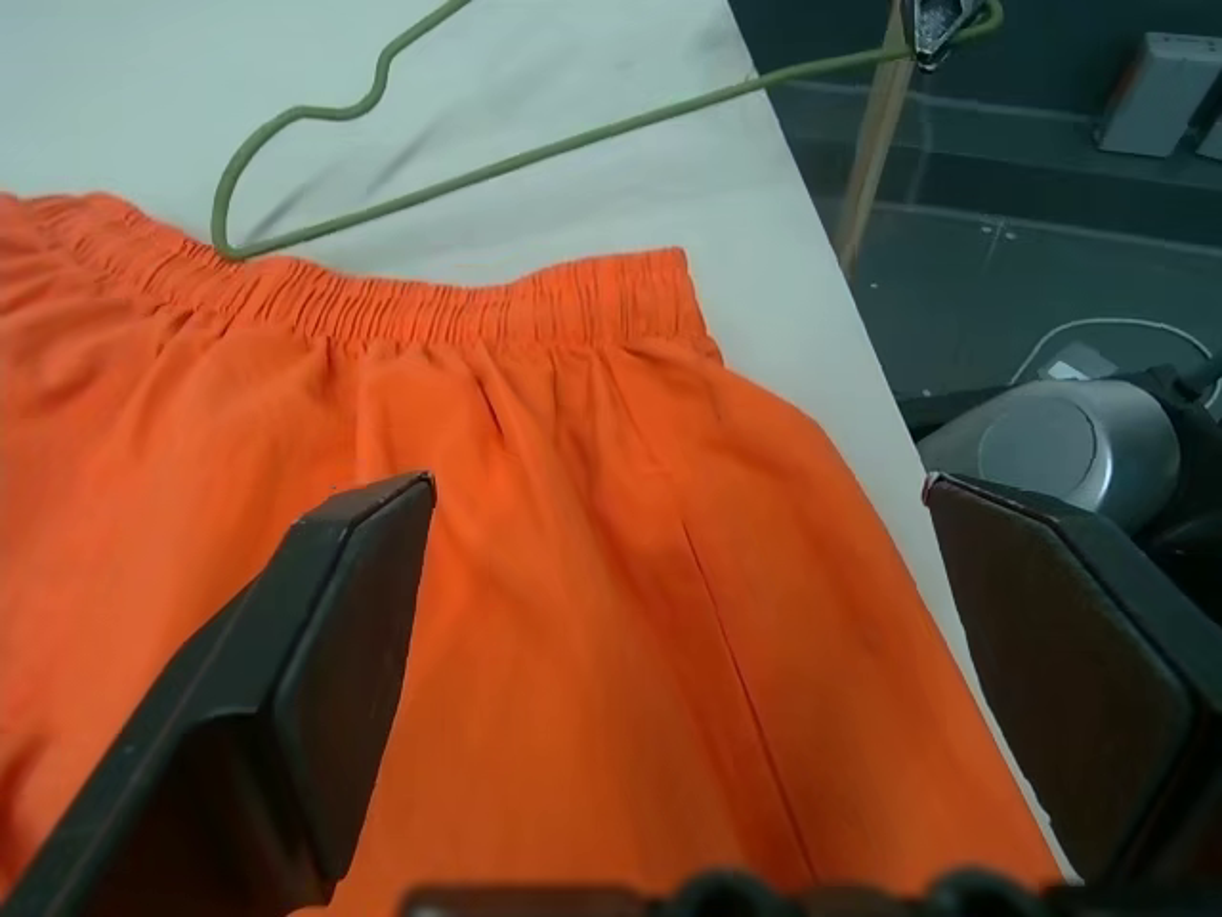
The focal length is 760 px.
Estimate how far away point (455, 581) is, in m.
0.18
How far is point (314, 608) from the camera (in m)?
0.07
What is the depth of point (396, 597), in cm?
8.8
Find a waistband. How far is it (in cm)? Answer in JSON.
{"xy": [613, 297], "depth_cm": 22.6}
